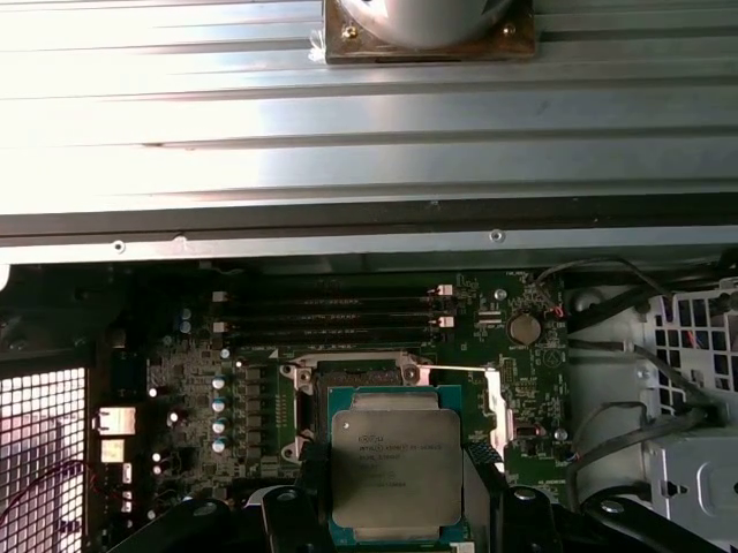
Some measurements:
Query: Range to the thin locking lever at pixel (452, 369) in millimetres?
Result: 307 millimetres
Query: Can you measure the surface at (622, 489) to the thin locking lever at pixel (452, 369) in millimetres?
Result: 139 millimetres
Query: Now find how far the surface at (75, 107) is from the surface at (443, 394). Give it in millimetres.
Result: 349 millimetres
Query: Based on this photo, what's the distance between the surface at (225, 338) and the surface at (525, 66) in millimetres?
Result: 286 millimetres
Query: I'd like the distance from the camera to the surface at (75, 107). Give it in millimetres.
Result: 339 millimetres
Query: Estimate the distance between the camera and the surface at (225, 338). Give it in millimetres.
Result: 301 millimetres
Query: Range to the surface at (302, 419) in millimetres?
Result: 303 millimetres
Query: The surface at (250, 186) or the surface at (443, 394), farther from camera?
Result: The surface at (250, 186)
